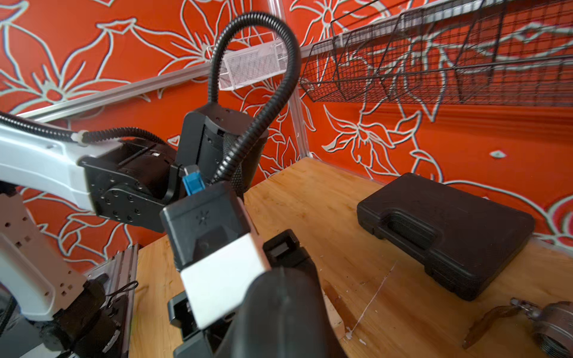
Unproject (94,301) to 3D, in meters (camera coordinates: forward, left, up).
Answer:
(0.379, 0.352, -0.224)

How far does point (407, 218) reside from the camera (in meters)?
0.409

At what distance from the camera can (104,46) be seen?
0.525m

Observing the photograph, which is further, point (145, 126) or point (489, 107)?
point (145, 126)

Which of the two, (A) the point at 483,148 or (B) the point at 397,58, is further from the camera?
(B) the point at 397,58

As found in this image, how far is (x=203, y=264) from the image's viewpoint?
0.079 m

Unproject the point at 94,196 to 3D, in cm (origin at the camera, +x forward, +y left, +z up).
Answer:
(19.1, 17.8, -2.0)

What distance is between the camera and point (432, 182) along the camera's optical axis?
469 mm

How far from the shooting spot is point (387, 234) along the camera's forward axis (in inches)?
16.43

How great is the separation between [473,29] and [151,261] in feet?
2.942

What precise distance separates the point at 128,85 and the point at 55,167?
471 millimetres

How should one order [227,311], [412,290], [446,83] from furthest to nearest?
[446,83] > [412,290] > [227,311]

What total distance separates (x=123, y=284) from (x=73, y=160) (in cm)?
51.5

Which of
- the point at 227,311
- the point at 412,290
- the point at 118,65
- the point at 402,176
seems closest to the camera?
the point at 227,311

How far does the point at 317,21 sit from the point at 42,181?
69.2 cm

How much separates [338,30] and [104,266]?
0.960 m

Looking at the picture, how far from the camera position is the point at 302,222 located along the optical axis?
57.1 cm

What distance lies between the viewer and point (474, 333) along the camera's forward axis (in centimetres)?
28.5

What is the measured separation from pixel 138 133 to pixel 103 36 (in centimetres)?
51.2

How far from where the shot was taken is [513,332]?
0.279 meters

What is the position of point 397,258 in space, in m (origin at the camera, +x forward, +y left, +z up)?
(0.410, -0.239, -0.159)

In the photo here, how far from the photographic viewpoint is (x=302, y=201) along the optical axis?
65.4 cm

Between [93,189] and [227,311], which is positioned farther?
[93,189]
